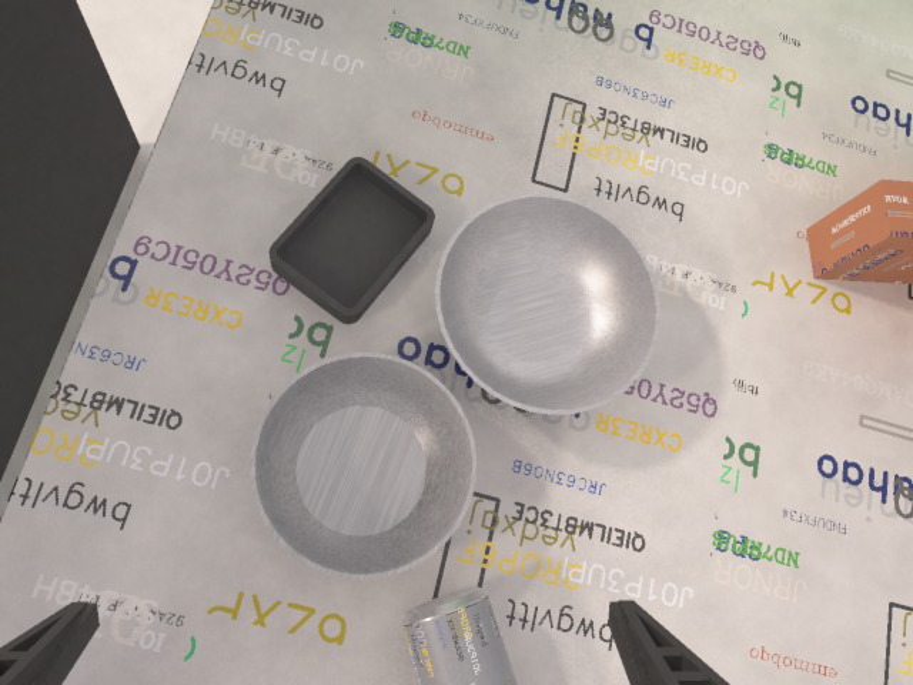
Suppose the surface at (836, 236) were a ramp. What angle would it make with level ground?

90°

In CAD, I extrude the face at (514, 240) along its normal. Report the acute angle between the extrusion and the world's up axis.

48°

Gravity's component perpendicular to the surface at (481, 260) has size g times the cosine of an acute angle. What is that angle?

46°

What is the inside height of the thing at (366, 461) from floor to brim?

4.4cm

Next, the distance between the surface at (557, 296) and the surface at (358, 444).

17.1cm

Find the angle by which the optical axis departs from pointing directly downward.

18°

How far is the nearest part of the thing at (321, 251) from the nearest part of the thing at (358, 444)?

3.5cm

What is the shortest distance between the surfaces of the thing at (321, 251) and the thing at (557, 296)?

2.8cm

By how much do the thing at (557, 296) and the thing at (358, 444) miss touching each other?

1.5cm

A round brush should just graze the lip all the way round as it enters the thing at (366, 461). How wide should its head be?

12.3cm

